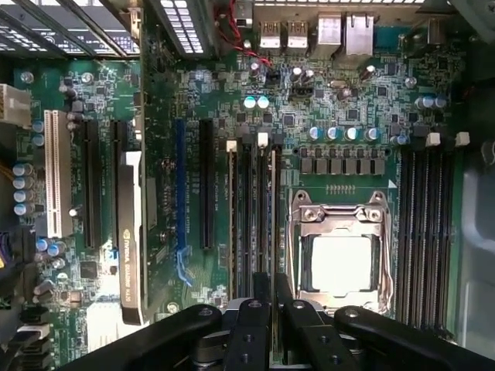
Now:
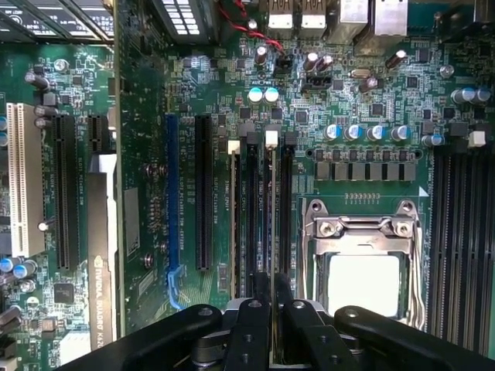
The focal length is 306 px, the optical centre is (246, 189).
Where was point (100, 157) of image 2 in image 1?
[127, 153]
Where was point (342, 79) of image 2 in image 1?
[322, 88]
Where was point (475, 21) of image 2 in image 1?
[429, 43]
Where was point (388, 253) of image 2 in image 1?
[362, 235]
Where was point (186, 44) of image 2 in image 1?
[191, 59]
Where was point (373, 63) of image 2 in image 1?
[349, 75]
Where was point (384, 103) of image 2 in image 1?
[358, 109]
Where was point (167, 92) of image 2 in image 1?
[176, 100]
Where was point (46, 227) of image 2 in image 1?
[75, 213]
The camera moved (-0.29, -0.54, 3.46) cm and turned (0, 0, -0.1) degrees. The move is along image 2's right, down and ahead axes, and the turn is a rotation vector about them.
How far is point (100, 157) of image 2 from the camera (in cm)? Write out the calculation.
In image 1: (127, 153)
Lens distortion: small
Without the rotation = (127, 153) rotated by (0, 0, 0.1) degrees = (127, 153)
Parallax in x = 127 - 100 = 27 px
Pixels from centre = 127 - 246 = -119 px
Depth = (focal length * move right - pixels from centre * move ahead) / parallax = (306 * (-0.29) - (-119) * 3.46) / 27 = (-88.74 - (-411.74)) / 27 = 323 / 27 = 12.0 cm
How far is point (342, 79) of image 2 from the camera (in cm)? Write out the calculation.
In image 1: (322, 88)
Lens distortion: small
Without the rotation = (322, 88) rotated by (0, 0, 0.1) degrees = (322, 88)
Parallax in x = 322 - 342 = -20 px
Pixels from centre = 322 - 246 = 76 px
Depth = (focal length * move right - pixels from centre * move ahead) / parallax = (306 * (-0.29) - 76 * 3.46) / (-20) = (-88.74 - 262.96) / (-20) = -351.7 / (-20) = 17.6 cm
